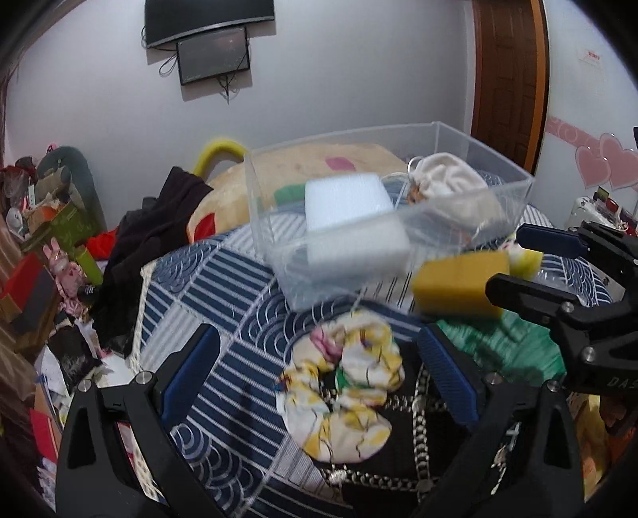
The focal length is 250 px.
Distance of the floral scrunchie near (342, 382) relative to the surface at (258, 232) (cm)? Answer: 9.4 centimetres
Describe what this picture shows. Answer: Black robot grippers reach over a blue and white patterned cloth holding a clear plastic bin, a yellow sponge-like block, a floral scrunchie and a black item with a silver chain, with a cluttered room behind.
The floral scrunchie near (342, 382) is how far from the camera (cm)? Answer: 11.2 centimetres
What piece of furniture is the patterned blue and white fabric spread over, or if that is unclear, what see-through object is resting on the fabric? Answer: A clear plastic bin
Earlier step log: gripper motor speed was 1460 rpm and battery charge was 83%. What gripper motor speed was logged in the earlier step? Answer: The logged gripper motor speed was 1460 rpm.
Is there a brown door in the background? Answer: Yes, there is a brown door at the back of the room.
